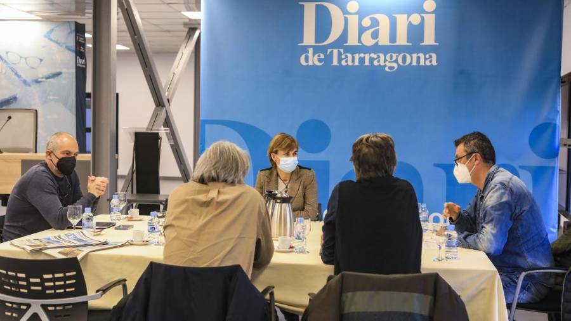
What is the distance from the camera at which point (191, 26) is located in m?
9.68

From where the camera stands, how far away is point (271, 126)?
5.53m

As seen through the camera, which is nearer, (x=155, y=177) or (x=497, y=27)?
(x=497, y=27)

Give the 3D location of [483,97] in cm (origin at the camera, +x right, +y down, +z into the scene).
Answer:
(185, -59, 523)

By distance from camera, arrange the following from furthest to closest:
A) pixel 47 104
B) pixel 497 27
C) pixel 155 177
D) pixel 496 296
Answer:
pixel 47 104
pixel 155 177
pixel 497 27
pixel 496 296

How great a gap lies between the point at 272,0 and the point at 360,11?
0.87 meters

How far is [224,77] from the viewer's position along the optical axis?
5523 mm

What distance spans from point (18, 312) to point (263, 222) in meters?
1.18

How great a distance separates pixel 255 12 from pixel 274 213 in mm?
2781

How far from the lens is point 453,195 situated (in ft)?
17.6

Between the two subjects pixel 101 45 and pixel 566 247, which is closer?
pixel 566 247

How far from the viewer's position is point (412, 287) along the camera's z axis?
6.69 ft

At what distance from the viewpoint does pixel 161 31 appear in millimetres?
10648

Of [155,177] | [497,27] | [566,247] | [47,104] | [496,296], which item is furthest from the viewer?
[47,104]

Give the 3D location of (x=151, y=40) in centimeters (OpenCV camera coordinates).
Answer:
(-285, -254, 1186)

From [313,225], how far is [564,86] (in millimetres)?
6767

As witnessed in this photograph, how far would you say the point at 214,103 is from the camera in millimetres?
5551

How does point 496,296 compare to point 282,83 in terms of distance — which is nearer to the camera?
point 496,296

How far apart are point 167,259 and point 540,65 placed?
4123 millimetres

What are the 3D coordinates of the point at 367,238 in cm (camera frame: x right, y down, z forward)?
(35, 33, 240)

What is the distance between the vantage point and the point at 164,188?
13.2m

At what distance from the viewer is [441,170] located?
210 inches

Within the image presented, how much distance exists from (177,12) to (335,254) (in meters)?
7.11
